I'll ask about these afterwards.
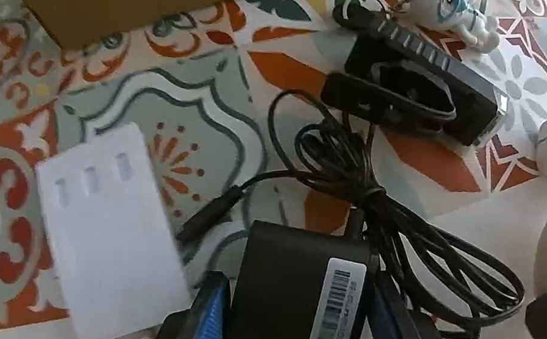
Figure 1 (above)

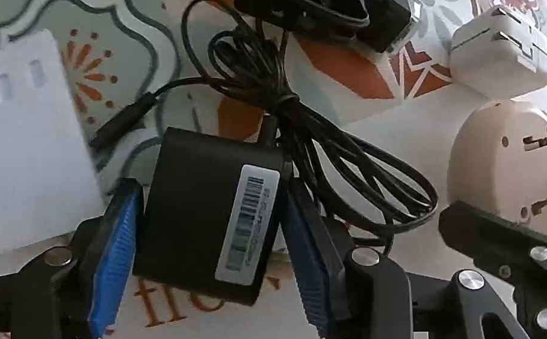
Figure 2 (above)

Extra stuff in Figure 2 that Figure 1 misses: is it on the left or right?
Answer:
right
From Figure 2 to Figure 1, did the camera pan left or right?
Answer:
left
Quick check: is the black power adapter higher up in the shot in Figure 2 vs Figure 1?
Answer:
yes
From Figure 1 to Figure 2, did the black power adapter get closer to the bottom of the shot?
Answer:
no
